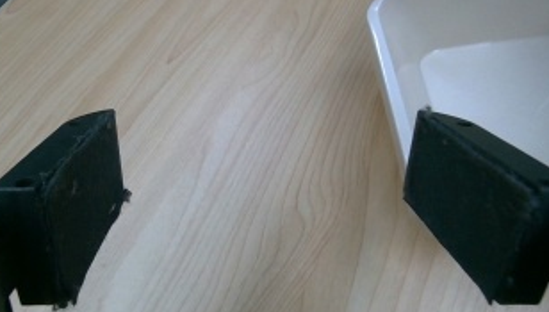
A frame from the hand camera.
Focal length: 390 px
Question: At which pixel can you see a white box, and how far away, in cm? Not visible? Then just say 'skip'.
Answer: (503, 45), 26.2 centimetres

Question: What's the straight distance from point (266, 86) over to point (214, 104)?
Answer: 3.7 centimetres.

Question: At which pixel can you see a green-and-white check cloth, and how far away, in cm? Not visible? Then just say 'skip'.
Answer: skip

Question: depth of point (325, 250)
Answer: 21.7 centimetres.

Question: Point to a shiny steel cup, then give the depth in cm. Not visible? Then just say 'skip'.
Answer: skip

